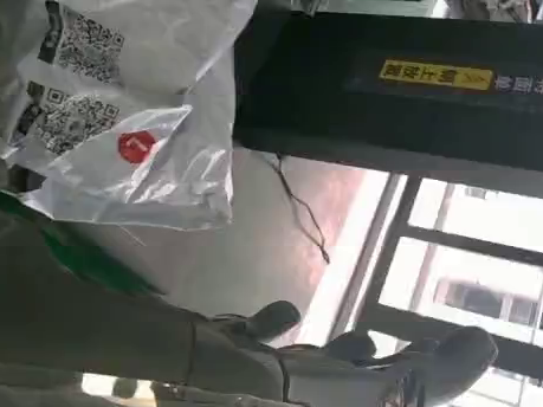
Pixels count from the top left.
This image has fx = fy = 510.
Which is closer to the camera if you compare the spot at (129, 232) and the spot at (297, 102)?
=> The spot at (129, 232)
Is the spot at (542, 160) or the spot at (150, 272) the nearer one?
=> The spot at (542, 160)
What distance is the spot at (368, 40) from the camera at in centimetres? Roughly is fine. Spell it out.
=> Forty-five centimetres
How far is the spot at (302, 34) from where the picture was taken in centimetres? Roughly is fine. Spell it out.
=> Forty-nine centimetres
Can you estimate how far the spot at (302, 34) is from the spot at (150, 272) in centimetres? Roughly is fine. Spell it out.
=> Twenty-five centimetres
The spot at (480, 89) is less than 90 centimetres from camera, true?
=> Yes
